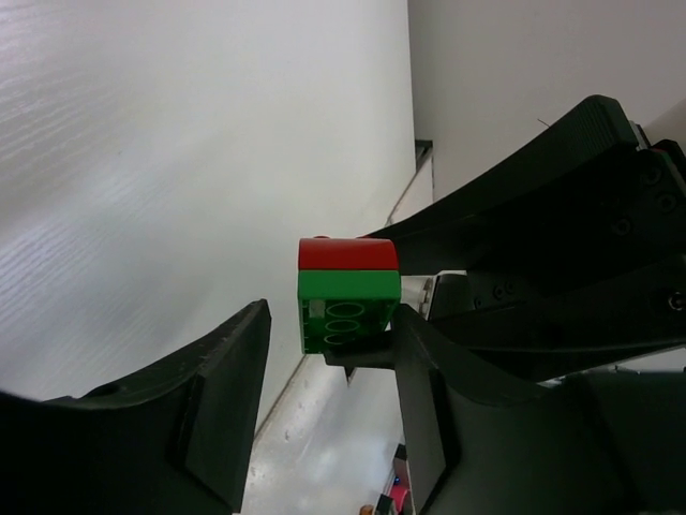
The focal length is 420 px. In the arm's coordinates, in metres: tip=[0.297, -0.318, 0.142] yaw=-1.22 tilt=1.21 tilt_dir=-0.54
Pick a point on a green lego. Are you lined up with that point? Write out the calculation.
Green lego: at (346, 305)
Where the gripper would land, going straight down: (328, 310)
Gap right in the image ~ -0.009 m, ignoring height (the point only appears right of the landing spot because of the viewpoint)
Gap up in the image ~ 0.007 m
Image right, in the arm's axes = (cos(yaw), sin(yaw)) = (cos(-1.22), sin(-1.22)) = (0.344, -0.939)
Image up, in the arm's axes = (-sin(yaw), cos(yaw)) = (0.939, 0.344)
Move = gap right * image right + gap up * image up = -0.009 * (0.344, -0.939) + 0.007 * (0.939, 0.344) = (0.003, 0.011) m
Target = tip + move = (0.297, -0.318) + (0.003, 0.011) = (0.300, -0.307) m
Length of the move = sqrt(0.003**2 + 0.011**2) = 0.011 m
Lined up (within 0.02 m)? 0.011 < 0.02, so yes
